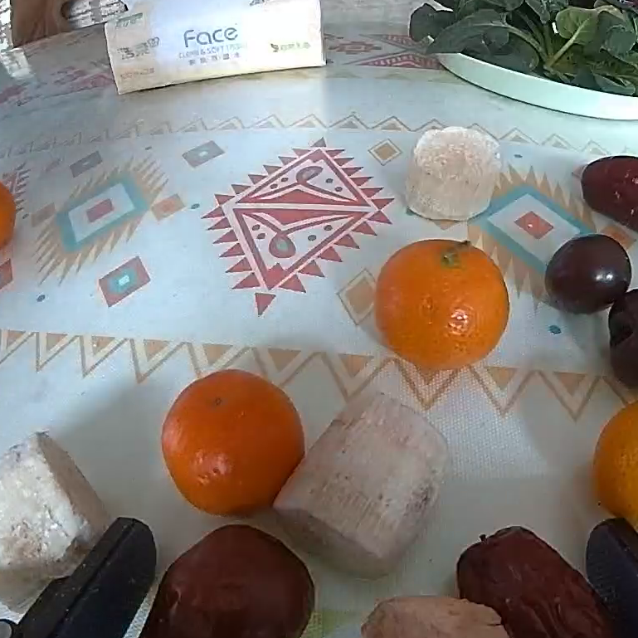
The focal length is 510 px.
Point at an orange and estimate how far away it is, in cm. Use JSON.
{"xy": [233, 437], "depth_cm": 10.0}
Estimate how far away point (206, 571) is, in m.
0.084
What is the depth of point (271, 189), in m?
0.199
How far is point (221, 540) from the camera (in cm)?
8.9
